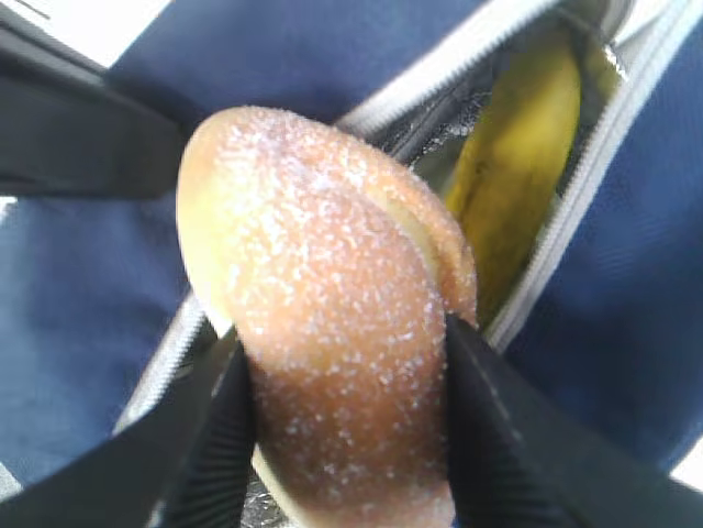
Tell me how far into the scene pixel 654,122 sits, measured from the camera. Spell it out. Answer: One hundred thirty-six millimetres.
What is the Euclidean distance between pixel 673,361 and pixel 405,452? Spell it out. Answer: Eighty-five millimetres.
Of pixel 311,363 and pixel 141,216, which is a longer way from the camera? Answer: Pixel 141,216.
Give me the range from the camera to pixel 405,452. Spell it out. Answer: Ninety-nine millimetres.
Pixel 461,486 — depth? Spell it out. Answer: Ninety-eight millimetres.
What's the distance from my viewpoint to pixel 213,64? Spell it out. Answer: One hundred fifty-four millimetres.
